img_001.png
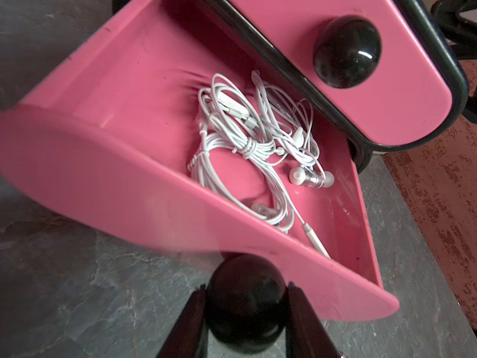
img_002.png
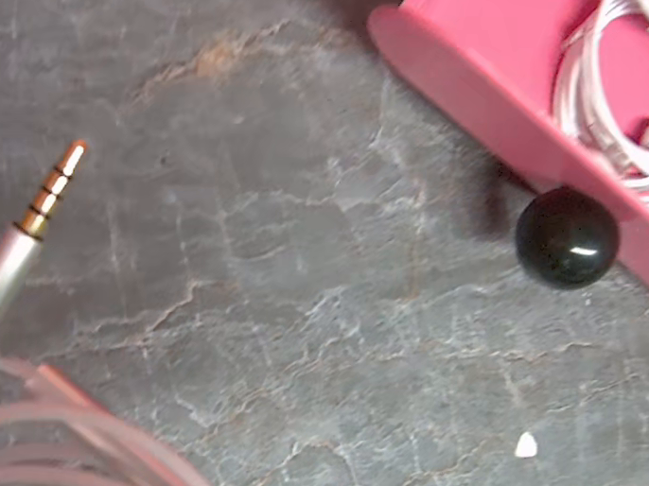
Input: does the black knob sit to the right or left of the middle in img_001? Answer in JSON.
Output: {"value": "right"}
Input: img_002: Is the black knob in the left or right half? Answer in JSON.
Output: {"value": "right"}
